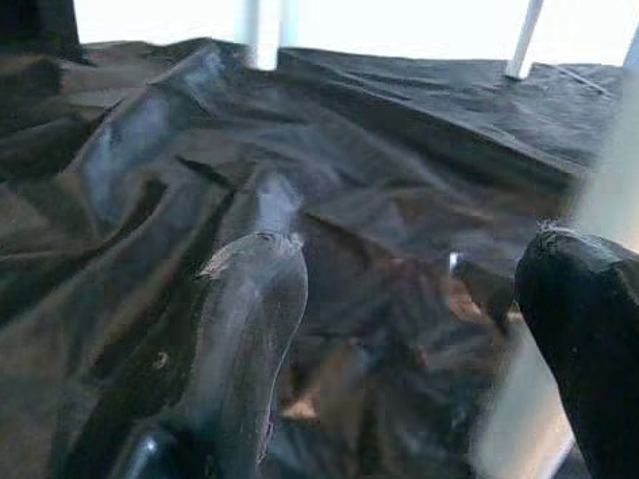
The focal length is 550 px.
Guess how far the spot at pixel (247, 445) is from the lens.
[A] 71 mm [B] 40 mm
A
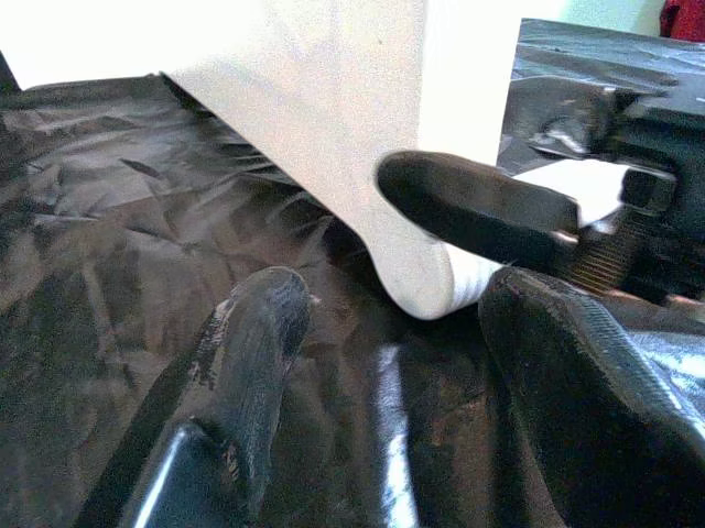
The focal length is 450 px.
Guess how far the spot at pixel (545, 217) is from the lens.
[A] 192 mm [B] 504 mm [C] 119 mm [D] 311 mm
C
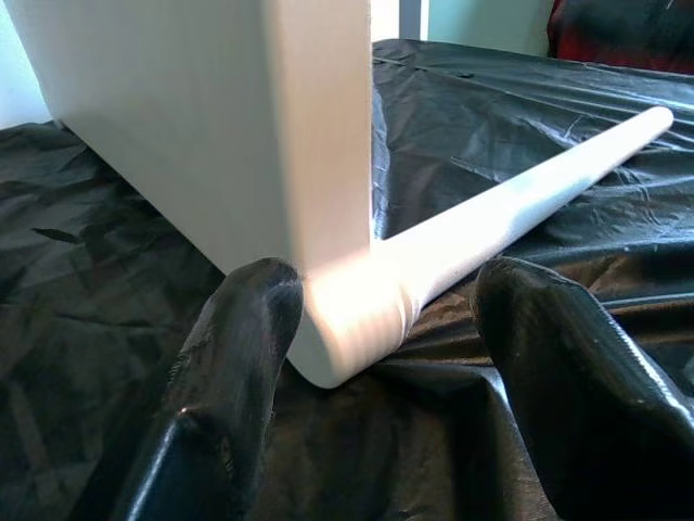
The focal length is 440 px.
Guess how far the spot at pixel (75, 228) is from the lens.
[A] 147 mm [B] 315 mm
B
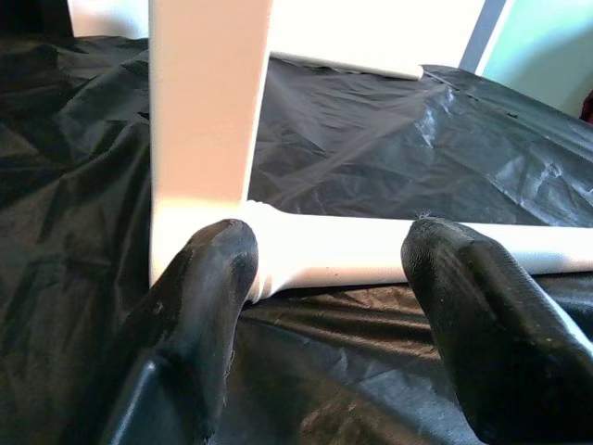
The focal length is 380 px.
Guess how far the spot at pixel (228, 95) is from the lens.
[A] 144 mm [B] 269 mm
A
